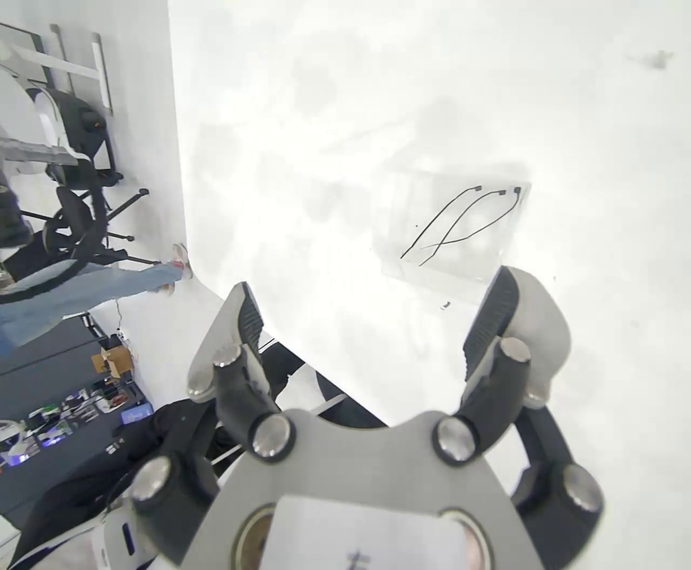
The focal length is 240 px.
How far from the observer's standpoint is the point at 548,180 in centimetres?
17.5

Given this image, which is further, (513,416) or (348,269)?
(348,269)

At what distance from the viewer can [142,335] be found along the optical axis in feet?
9.466

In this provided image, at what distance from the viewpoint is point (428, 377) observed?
10.69 inches

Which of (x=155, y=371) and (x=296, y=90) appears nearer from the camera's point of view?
(x=296, y=90)

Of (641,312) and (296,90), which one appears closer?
(641,312)

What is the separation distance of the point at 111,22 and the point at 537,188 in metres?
2.730

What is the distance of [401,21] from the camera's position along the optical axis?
0.195 meters

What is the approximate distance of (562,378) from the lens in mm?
205

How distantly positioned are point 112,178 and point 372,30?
2.824 m

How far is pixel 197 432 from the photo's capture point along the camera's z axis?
7.2 cm

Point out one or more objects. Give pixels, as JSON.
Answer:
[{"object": "clear sheet", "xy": [399, 260]}]

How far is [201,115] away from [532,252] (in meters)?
0.450

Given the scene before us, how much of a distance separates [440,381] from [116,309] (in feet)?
14.079

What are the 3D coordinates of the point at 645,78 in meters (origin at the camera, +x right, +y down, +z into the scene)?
(0.165, -0.111, 0.140)

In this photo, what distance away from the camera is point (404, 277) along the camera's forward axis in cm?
25.4

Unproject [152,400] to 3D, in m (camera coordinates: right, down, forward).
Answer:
(-3.056, 1.920, 3.436)

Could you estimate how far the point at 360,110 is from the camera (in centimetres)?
23.0
